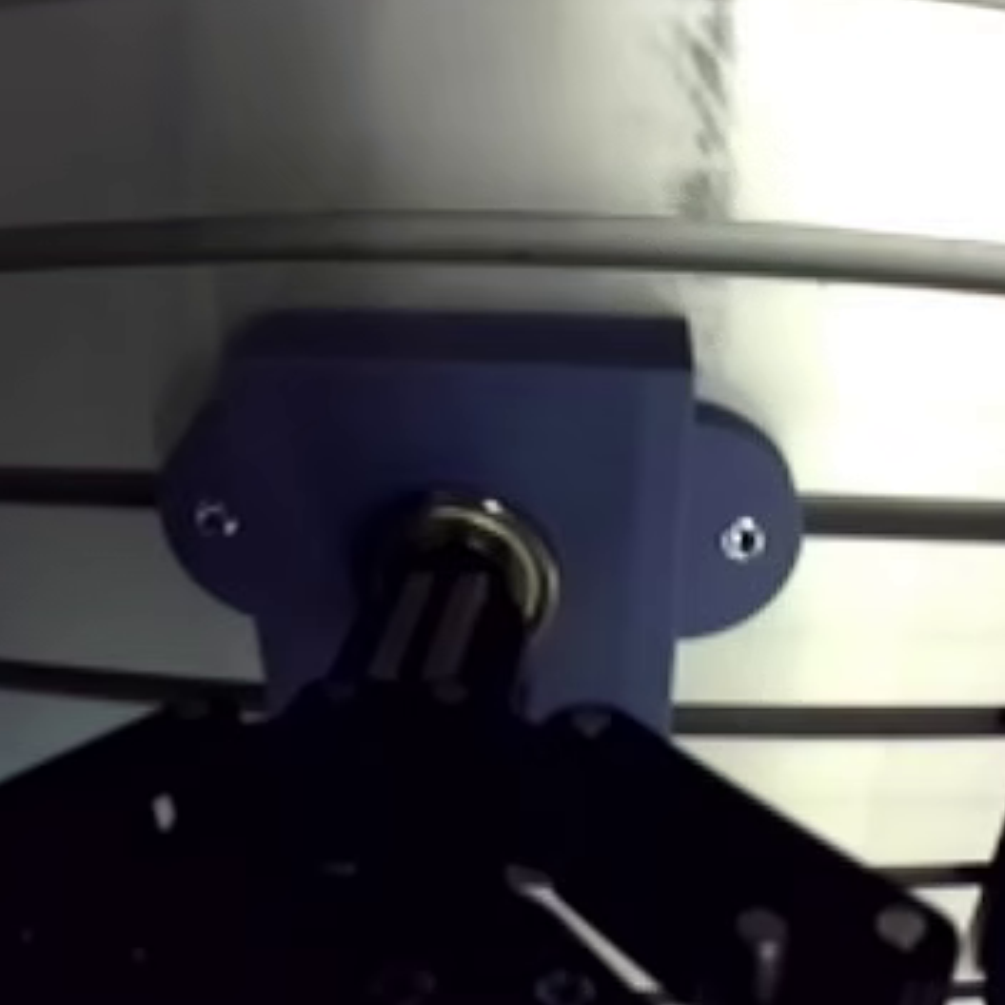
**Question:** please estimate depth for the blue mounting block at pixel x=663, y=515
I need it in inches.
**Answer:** The estimated depth of the blue mounting block at pixel x=663, y=515 from the camera is 6.9 inches.

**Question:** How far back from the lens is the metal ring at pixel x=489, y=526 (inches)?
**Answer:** The depth of the metal ring at pixel x=489, y=526 is 6.8 inches.

